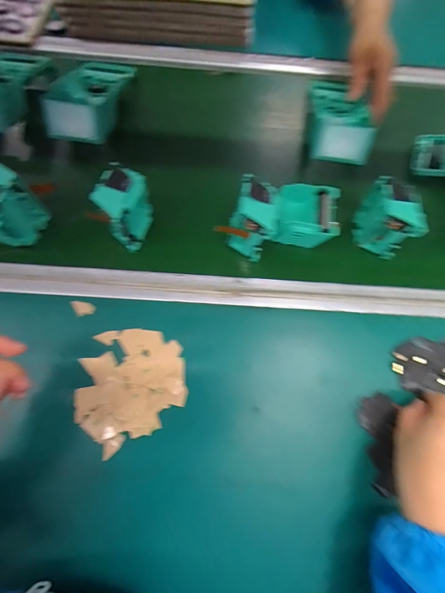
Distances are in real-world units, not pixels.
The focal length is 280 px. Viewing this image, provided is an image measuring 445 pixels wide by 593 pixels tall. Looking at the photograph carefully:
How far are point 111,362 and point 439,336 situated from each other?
1.265 feet

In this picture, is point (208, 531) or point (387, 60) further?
point (387, 60)

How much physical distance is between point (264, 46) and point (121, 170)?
1.942 ft

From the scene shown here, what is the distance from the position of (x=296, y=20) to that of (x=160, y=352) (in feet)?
2.530

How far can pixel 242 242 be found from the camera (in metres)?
0.349

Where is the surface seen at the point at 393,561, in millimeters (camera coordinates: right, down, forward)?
(127, 198, 207)

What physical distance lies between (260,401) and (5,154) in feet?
1.653

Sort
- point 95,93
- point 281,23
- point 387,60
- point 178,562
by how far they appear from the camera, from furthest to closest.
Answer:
point 281,23
point 95,93
point 387,60
point 178,562

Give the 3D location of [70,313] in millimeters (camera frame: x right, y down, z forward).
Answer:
(-182, 21, 333)

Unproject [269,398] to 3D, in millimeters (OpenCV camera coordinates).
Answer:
(52, 113, 308)

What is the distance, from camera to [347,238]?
0.394 meters

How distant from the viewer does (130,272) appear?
350 millimetres

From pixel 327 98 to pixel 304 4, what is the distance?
1.135 feet

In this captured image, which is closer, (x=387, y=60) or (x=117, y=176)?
(x=117, y=176)

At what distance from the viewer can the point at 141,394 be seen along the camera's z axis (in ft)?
0.978

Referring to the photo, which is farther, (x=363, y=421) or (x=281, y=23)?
(x=281, y=23)

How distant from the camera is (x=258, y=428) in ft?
0.989

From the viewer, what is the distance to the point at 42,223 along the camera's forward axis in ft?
1.219

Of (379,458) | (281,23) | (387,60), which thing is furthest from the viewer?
(281,23)

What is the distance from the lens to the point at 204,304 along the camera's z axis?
342 mm

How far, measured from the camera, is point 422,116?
1.836 ft

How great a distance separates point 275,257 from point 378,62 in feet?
1.052

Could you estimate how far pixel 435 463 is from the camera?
0.227 meters
